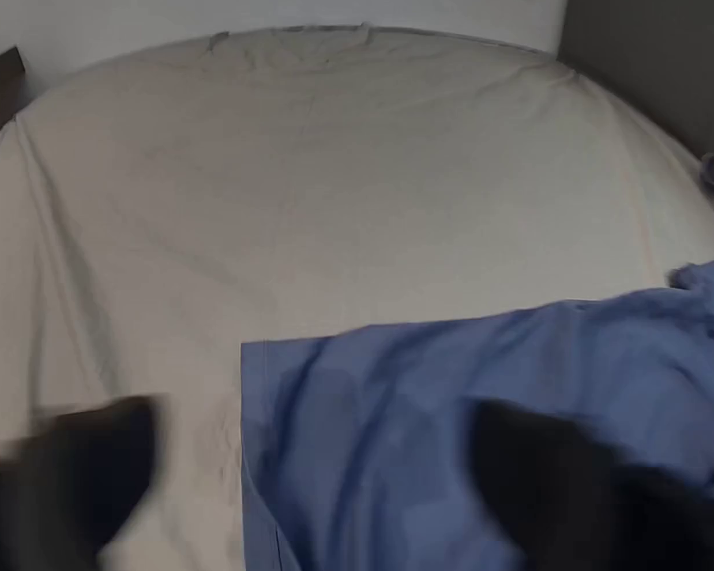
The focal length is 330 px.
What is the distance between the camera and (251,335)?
0.750 feet

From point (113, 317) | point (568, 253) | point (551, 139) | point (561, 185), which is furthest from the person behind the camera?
point (551, 139)

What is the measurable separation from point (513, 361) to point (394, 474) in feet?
0.379

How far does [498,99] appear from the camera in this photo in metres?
0.525

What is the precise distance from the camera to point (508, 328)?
0.241 metres

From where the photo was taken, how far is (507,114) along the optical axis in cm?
48.5

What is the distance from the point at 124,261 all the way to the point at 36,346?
121mm

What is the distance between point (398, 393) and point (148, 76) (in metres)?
0.893

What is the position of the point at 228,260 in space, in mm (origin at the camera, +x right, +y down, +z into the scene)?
(-111, -21, 268)

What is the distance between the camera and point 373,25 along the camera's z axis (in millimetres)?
880

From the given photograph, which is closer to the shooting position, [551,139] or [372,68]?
[551,139]

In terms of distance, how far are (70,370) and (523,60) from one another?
4.014 feet

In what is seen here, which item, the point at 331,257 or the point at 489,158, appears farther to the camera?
the point at 489,158

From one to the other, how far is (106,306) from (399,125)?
425mm

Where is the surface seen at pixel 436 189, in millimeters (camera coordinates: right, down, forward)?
(89, -103, 344)

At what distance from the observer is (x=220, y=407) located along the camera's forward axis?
19.5cm

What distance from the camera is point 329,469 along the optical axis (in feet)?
0.578

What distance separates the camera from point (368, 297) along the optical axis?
0.839 ft

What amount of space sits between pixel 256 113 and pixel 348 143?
0.172 m

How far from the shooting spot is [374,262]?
10.92 inches

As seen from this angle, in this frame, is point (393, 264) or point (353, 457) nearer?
point (353, 457)

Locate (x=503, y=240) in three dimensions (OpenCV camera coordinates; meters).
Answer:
(0.144, -0.041, 0.302)

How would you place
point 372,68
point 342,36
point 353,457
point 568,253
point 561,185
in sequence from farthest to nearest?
point 342,36
point 372,68
point 561,185
point 568,253
point 353,457
